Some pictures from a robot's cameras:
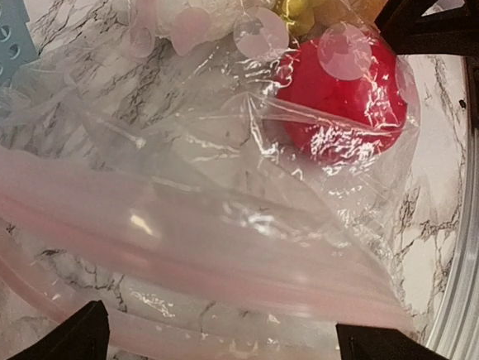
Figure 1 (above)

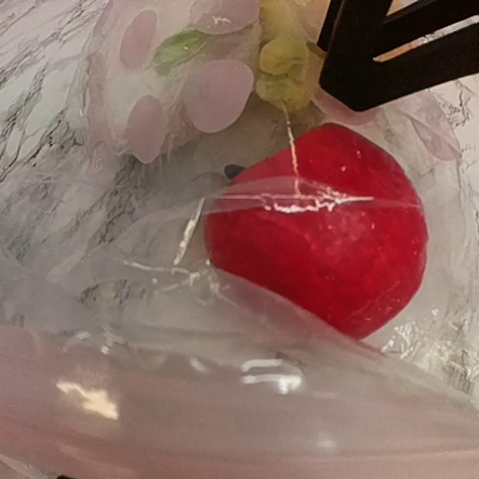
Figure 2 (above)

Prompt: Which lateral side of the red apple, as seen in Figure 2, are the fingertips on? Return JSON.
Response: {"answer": "left"}

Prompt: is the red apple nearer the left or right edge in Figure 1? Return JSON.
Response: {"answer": "right"}

